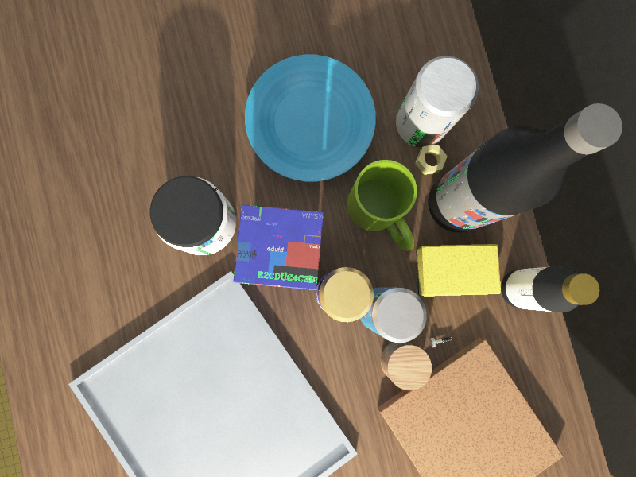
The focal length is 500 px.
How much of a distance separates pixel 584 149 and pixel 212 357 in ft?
1.48

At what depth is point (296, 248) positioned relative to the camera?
1.395ft

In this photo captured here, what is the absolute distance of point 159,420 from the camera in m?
0.59

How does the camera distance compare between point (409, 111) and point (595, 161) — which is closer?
point (409, 111)

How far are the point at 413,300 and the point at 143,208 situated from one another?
0.35 m

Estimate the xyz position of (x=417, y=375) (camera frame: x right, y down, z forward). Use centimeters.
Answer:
(11.1, 15.3, 55.4)

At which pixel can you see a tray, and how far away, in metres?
[211,397], 0.591 metres

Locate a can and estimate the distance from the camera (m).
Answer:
[396, 314], 0.478 m

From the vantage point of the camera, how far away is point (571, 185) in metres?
1.01

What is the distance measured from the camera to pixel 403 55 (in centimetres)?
64.4

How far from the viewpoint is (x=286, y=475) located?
585 millimetres

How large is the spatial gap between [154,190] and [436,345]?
397 mm

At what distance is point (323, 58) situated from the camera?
618mm

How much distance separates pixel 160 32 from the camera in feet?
2.09

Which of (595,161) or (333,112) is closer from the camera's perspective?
(333,112)

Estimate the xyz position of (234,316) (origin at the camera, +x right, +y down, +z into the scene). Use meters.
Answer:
(-0.101, 0.095, 0.602)

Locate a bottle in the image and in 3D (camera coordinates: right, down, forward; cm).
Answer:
(548, 288), at (23.6, 5.2, 50.8)

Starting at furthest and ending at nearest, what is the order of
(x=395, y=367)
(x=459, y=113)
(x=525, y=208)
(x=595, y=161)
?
1. (x=595, y=161)
2. (x=395, y=367)
3. (x=459, y=113)
4. (x=525, y=208)

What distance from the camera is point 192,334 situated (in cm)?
59.8

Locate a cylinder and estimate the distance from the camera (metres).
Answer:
(406, 365), 0.555 metres

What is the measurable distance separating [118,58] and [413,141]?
388 millimetres
